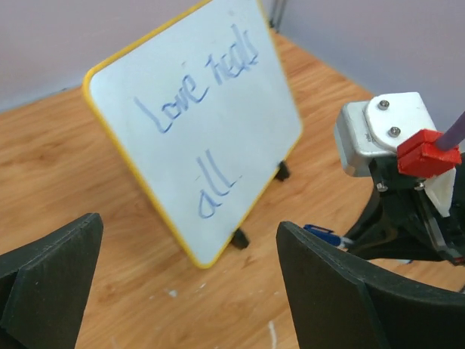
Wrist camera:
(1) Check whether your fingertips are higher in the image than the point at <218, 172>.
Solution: No.
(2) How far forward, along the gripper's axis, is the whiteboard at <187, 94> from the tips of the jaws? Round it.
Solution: 26 cm.
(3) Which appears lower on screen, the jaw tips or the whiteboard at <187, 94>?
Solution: The jaw tips.
